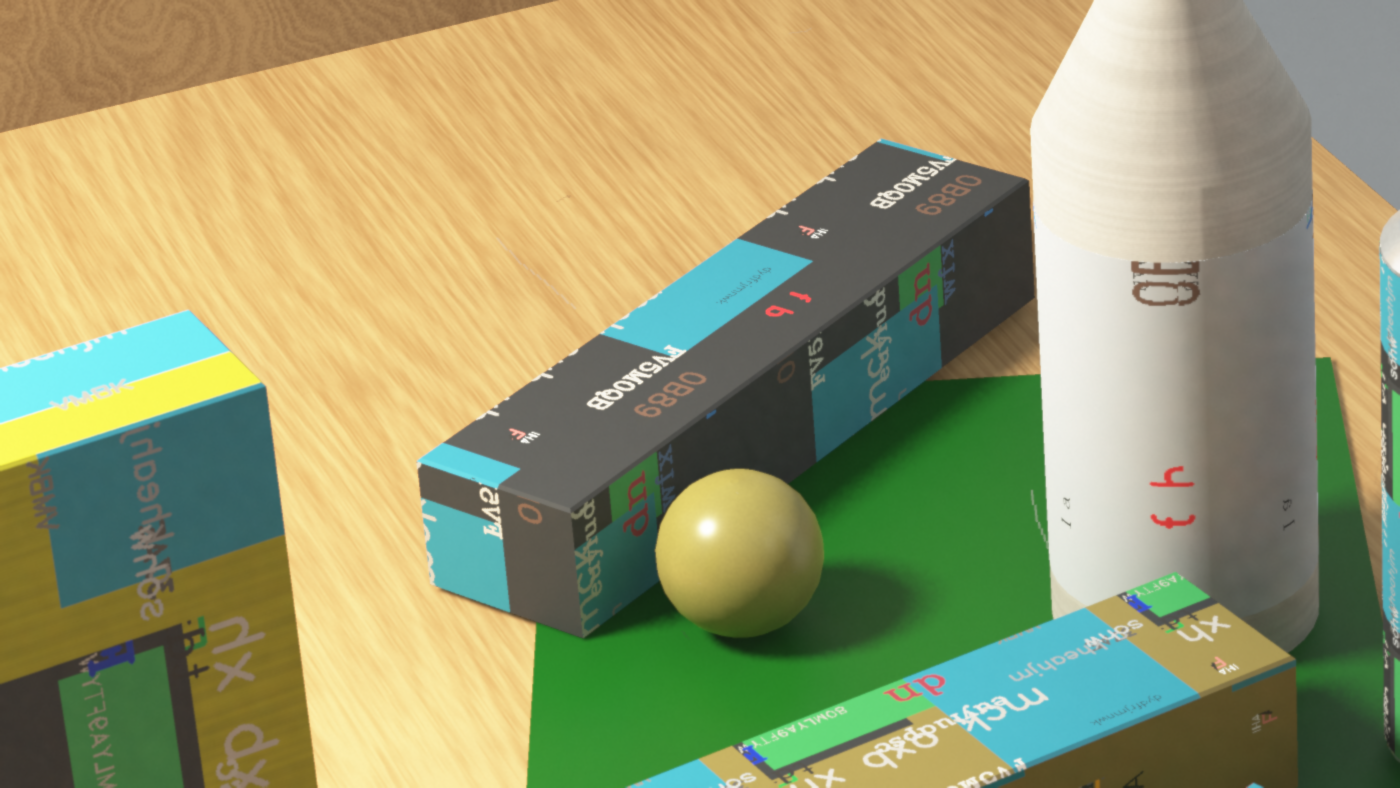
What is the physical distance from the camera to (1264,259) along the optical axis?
1193mm

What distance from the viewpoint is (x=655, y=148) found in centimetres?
149.8

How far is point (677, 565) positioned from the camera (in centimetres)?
125.3

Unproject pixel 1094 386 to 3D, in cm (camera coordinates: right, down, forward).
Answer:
(8.9, -0.2, 121.1)

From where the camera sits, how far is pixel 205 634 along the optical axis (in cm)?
107.0

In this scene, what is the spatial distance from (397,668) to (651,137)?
0.28 meters

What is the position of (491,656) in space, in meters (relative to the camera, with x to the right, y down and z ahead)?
(-0.050, 0.063, 1.275)

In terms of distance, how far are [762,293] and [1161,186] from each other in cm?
18.6

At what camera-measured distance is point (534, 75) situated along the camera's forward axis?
1543 millimetres

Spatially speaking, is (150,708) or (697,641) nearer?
(150,708)

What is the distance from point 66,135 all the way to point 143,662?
0.49 metres

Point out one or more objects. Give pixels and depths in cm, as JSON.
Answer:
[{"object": "ball", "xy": [739, 553], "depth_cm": 124.6}]

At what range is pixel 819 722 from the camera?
1173 millimetres

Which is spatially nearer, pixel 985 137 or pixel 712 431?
pixel 712 431

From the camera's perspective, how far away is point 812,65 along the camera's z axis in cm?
153.6

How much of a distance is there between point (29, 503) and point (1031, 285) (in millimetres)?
426

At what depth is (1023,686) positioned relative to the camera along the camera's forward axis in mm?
1180

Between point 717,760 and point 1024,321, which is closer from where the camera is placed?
point 717,760
